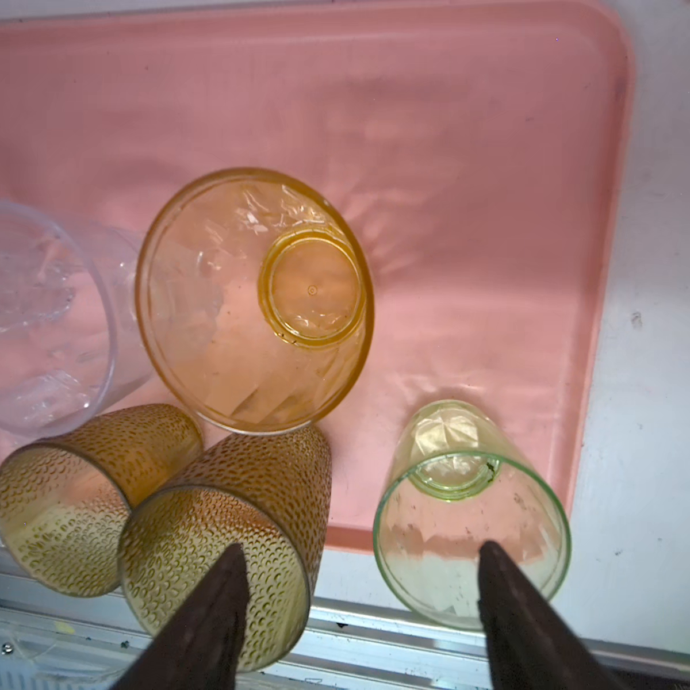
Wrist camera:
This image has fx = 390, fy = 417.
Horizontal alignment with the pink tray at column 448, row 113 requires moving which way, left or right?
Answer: right
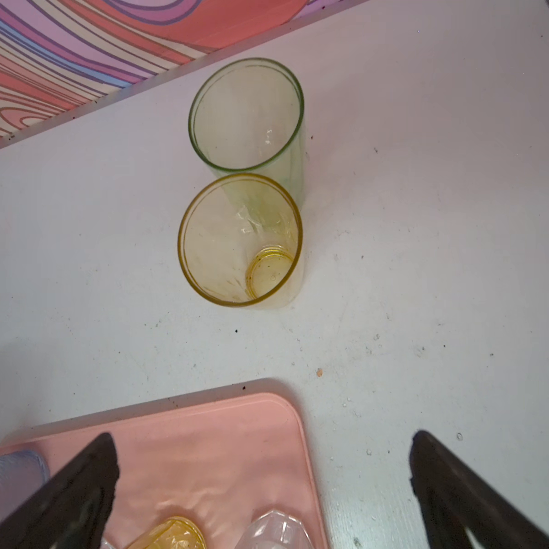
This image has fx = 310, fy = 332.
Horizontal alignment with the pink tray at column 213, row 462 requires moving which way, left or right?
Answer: left
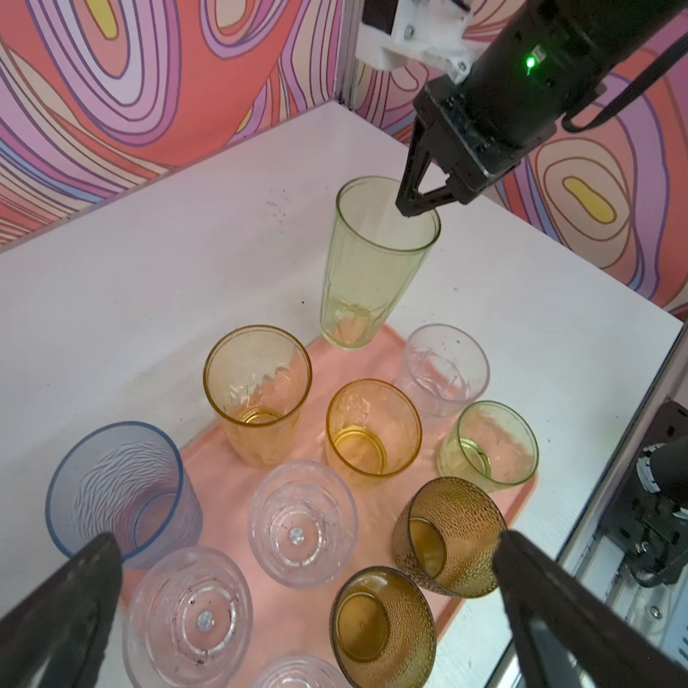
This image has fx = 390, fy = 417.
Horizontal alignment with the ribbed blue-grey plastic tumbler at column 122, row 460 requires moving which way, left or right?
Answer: left
